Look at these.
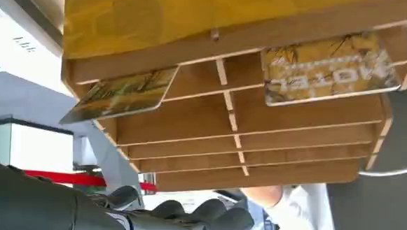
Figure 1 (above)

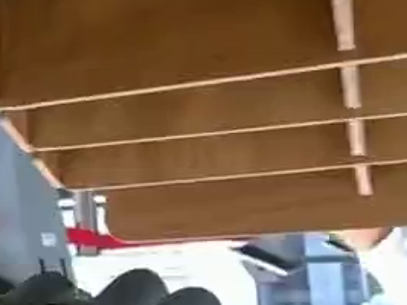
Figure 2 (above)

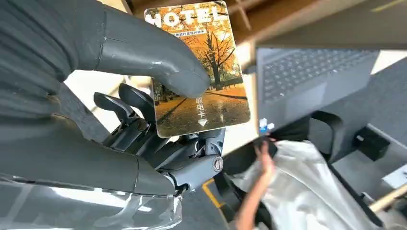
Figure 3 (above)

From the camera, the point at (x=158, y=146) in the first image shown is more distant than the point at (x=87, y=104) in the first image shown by 0.110 m.
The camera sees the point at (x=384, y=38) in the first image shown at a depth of 0.163 m.
